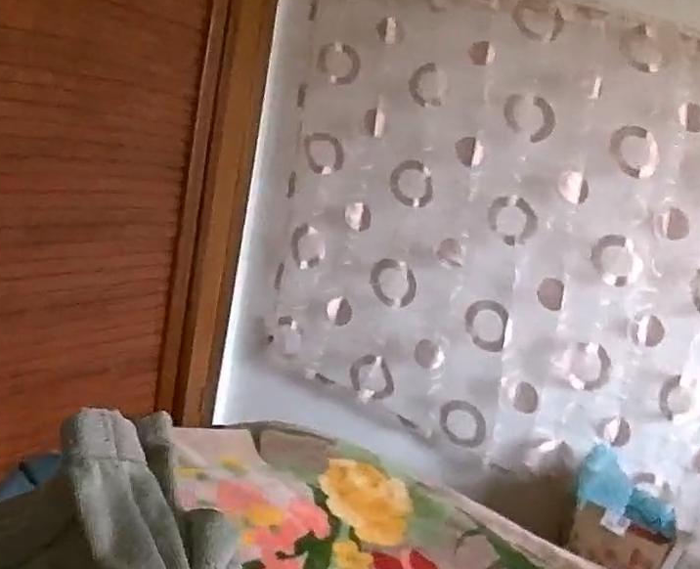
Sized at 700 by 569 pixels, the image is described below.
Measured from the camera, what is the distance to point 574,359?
5.367ft

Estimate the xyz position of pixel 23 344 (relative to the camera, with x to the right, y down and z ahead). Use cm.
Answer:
(-44.6, 6.9, 76.6)

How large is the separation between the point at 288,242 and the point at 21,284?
1.303 meters

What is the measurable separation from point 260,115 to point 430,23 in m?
0.654

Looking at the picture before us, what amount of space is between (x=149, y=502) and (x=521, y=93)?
1758 mm

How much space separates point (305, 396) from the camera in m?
2.011

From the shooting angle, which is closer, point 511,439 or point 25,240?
point 25,240

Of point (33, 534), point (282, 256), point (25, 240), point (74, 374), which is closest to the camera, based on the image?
point (33, 534)

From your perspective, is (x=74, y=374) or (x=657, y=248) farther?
(x=657, y=248)

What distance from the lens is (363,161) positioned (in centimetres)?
188.6

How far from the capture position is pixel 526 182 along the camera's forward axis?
5.504 feet

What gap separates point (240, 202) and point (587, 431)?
128.9 centimetres

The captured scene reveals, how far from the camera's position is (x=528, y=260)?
168.5 cm

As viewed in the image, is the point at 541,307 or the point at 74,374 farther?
the point at 541,307

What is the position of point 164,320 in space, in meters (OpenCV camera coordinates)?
(-0.319, 0.058, 1.036)

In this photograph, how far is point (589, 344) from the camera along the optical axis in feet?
5.308

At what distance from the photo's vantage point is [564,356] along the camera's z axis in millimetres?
1648

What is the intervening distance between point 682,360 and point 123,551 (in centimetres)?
171.5

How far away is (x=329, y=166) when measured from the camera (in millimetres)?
1935

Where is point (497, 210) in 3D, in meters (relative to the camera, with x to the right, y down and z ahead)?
(0.421, -0.224, 1.717)

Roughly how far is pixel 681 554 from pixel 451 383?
86.3 centimetres

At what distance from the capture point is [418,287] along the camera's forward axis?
1828mm

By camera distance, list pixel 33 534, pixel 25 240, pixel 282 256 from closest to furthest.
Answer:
pixel 33 534 → pixel 25 240 → pixel 282 256
